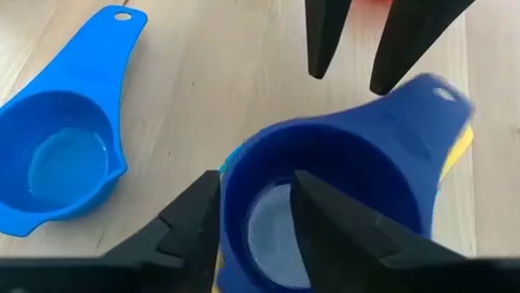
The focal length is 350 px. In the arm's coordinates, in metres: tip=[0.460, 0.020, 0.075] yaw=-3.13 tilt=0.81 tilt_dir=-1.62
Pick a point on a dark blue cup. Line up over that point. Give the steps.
Dark blue cup: at (354, 162)
Spot straight below the gripper: (240, 224)
Offset right in the picture ~ 0.048 m
Offset up in the picture ~ 0.024 m
Picture right, in the arm's axes = (cos(yaw), sin(yaw)) = (cos(-3.13), sin(-3.13)) = (-1.000, -0.012)
Picture up, in the arm's axes = (-sin(yaw), cos(yaw)) = (0.012, -1.000)
Move = offset right * picture right + offset up * picture up = 0.048 * (-1.000, -0.012) + 0.024 * (0.012, -1.000) = (-0.048, -0.025) m
Target = tip + move = (0.460, 0.020) + (-0.048, -0.025) = (0.412, -0.005) m
Length of the move = sqrt((-0.048)**2 + (-0.025)**2) = 0.054 m
Already lined up (within 0.02 m)? 0.054 >= 0.02, so no
